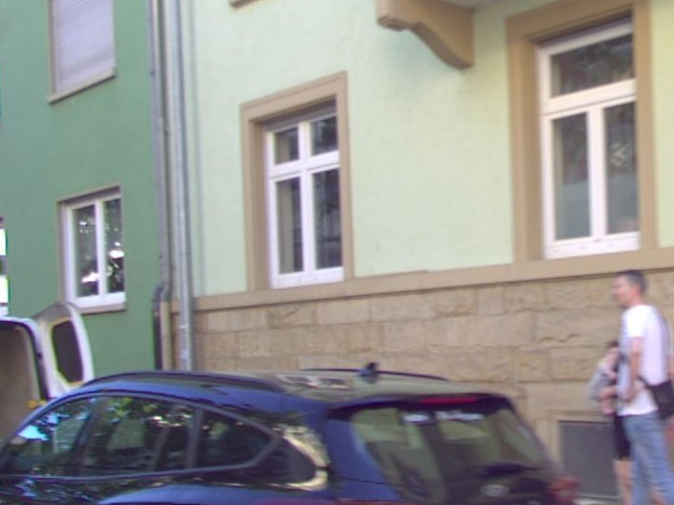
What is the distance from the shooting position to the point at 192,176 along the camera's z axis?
12417 millimetres

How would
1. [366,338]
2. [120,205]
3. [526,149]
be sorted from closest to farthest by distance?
[526,149], [366,338], [120,205]

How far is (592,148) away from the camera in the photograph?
862 cm

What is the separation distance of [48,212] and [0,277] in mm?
1939

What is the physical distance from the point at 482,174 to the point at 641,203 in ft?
5.71

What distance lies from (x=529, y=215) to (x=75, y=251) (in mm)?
8844

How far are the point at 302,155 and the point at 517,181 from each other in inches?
134

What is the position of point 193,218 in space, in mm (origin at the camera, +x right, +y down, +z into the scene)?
(-1625, -358, 12355)

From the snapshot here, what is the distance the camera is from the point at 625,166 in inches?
327

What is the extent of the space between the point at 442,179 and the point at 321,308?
2.05 m

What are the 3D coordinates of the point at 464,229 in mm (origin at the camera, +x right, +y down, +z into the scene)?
(1140, -203, 8909)

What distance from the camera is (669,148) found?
7222 millimetres

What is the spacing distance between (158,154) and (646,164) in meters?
7.05

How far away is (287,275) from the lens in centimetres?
1128

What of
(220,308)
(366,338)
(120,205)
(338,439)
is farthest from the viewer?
(120,205)

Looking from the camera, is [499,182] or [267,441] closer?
[267,441]

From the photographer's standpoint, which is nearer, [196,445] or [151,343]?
[196,445]

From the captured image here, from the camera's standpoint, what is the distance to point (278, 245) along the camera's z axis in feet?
37.7

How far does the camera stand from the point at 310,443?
3663 mm

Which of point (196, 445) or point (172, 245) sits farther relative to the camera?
point (172, 245)

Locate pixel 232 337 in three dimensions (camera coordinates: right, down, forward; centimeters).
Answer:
(-114, 95, 1164)

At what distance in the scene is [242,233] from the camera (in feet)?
38.0

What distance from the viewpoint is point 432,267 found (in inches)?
362
